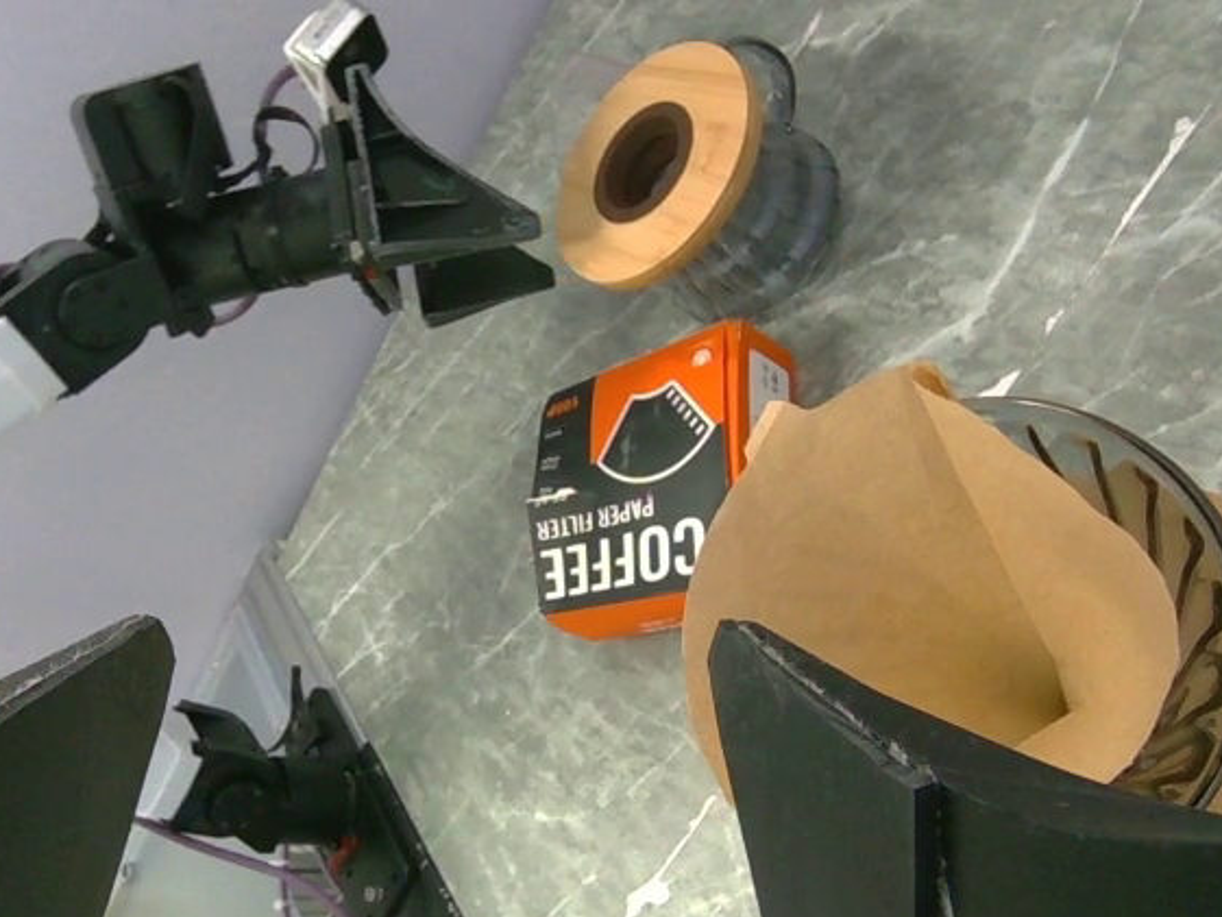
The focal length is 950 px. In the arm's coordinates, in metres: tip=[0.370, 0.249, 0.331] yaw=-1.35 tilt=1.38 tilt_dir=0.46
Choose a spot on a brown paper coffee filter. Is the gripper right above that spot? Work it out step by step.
Brown paper coffee filter: pixel (905, 545)
Spot straight below the gripper: (1144, 787)
Gap right in the image: about 0.015 m (as if seen from straight overhead; perspective puts the point's pixel left of the landing spot)
Gap up in the image: about 0.043 m
Image right, in the arm's axes = (cos(yaw), sin(yaw)) = (cos(-1.35), sin(-1.35)) = (0.219, -0.976)
Image up, in the arm's axes = (-sin(yaw), cos(yaw)) = (0.976, 0.219)
Move = gap right * image right + gap up * image up = 0.015 * (0.219, -0.976) + 0.043 * (0.976, 0.219) = (0.045, -0.005) m
Target = tip + move = (0.370, 0.249) + (0.045, -0.005) = (0.415, 0.244) m
Distance to move = sqrt(0.045^2 + (-0.005)^2) = 0.045 m
Lined up (within 0.02 m)? 0.045 >= 0.02, so no
